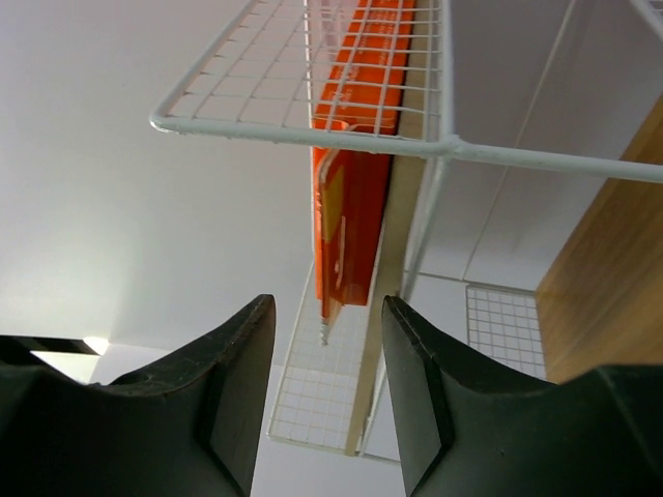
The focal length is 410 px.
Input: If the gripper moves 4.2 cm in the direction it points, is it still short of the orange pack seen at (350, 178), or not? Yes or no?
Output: No.
